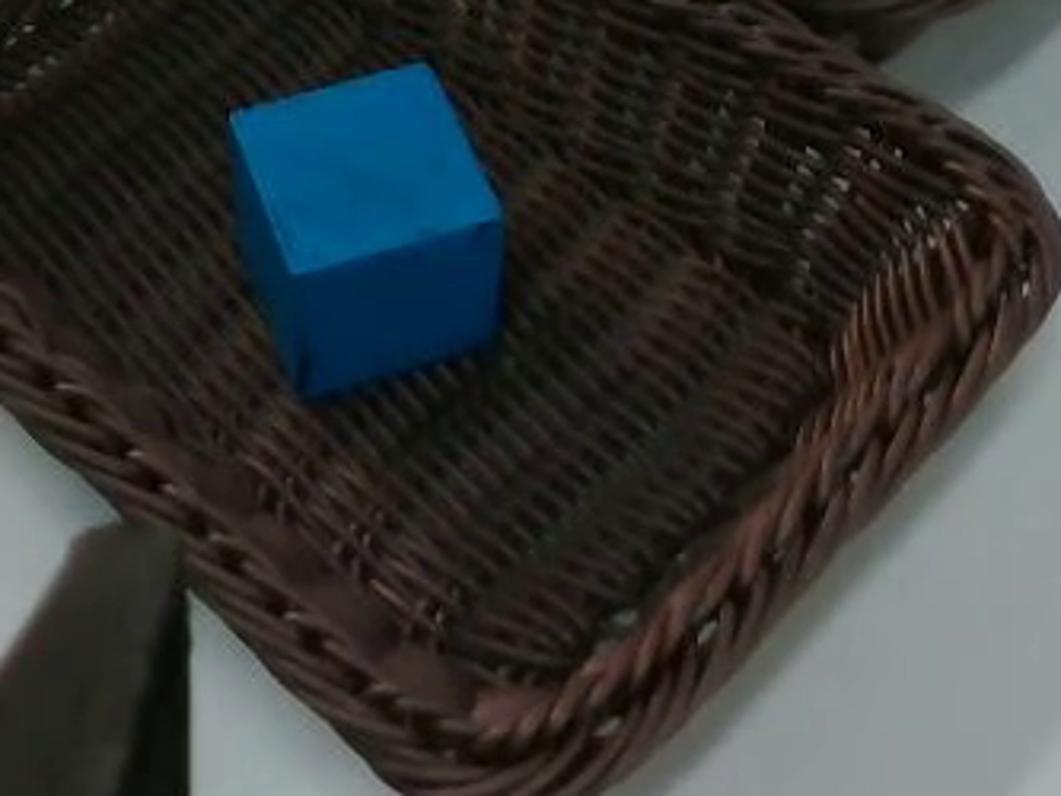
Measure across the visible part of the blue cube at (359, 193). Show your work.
Real size: about 7.0 cm
Opposite edges: (324, 87), (419, 371)
Size in the image = sqrt((419 - 324)^2 + (371 - 87)^2) = 299 px
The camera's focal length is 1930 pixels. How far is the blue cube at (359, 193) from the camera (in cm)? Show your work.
Distance from the camera = focal length * real size / size in the image = 1930 * 7.0 / 299 = 45.2 cm
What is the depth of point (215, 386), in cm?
45.7
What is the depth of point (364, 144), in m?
0.434
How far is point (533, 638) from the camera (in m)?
0.408
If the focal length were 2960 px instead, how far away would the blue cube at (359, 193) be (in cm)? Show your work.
Distance from the camera = focal length * real size / size in the image = 2960 * 7.0 / 299 = 69.3 cm
